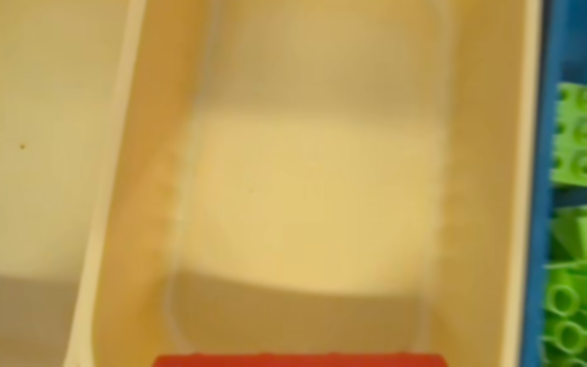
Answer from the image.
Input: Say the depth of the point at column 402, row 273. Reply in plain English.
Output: Looks like 21.7cm.
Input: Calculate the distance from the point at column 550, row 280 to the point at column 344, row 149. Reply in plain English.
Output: About 11.5cm, straight-line.
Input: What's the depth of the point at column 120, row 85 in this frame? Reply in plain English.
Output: Depth: 16.8cm.
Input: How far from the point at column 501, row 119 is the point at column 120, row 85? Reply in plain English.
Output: They're about 15.7cm apart.
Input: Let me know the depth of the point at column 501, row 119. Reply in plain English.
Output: About 17.7cm.
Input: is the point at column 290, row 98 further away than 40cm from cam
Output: no
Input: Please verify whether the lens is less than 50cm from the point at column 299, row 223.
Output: yes
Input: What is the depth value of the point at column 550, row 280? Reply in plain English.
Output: About 19.8cm from the camera.
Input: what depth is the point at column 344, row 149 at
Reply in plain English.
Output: Approximately 22.4cm.
